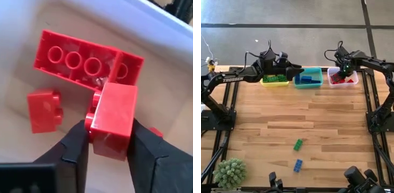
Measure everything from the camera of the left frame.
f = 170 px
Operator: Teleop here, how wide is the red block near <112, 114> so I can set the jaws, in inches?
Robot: 0.9 in
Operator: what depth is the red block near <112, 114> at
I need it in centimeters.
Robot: 8.6 cm
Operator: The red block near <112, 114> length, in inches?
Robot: 1.6 in
